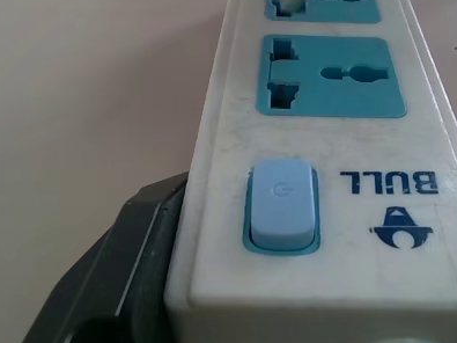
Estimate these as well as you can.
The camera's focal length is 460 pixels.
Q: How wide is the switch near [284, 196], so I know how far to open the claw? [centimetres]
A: 1.1
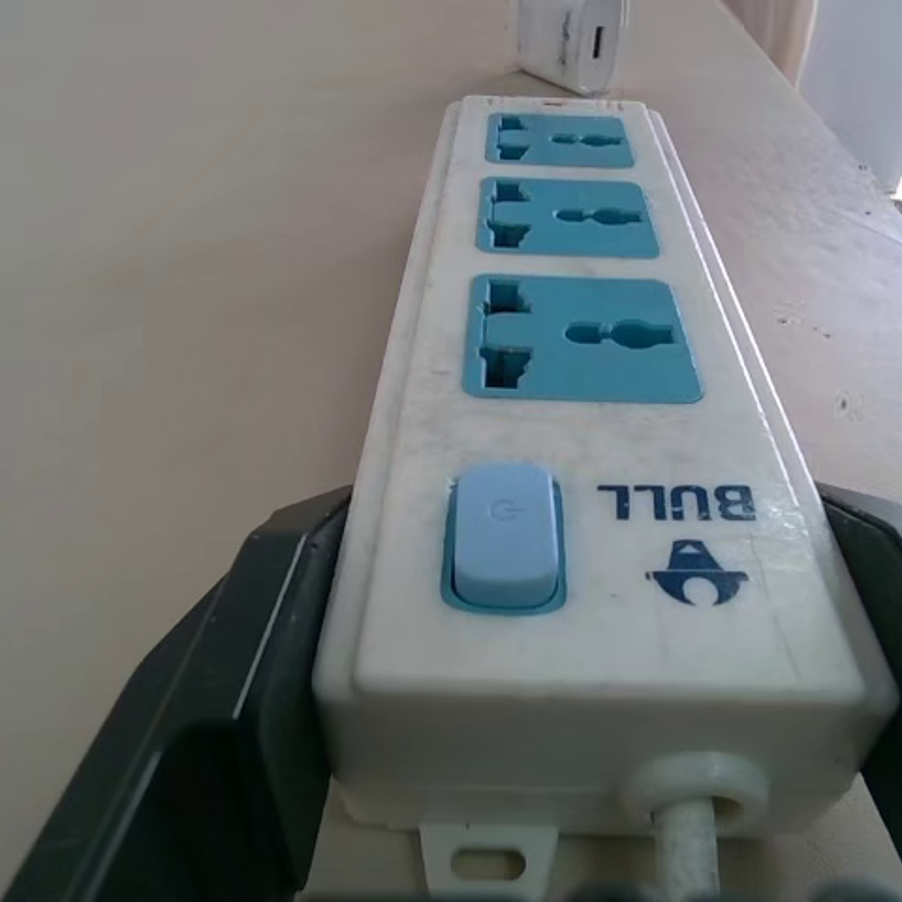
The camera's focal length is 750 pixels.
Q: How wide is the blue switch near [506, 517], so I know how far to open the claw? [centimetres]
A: 1.2
